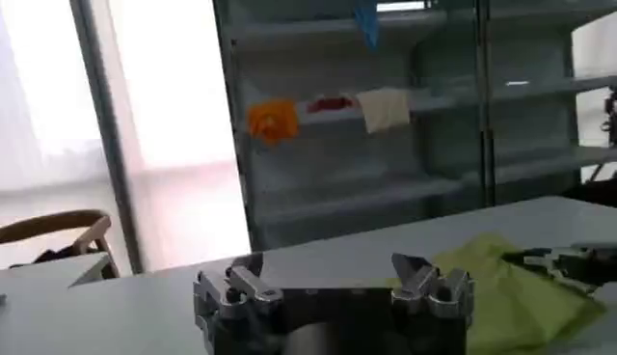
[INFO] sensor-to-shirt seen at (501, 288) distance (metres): 0.4
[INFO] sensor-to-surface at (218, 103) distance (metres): 1.7
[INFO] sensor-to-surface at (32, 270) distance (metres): 0.8
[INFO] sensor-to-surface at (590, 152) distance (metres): 1.6
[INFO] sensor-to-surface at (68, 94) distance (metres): 1.6
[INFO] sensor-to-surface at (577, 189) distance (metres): 1.7
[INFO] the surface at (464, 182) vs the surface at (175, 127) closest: surface at (464, 182)
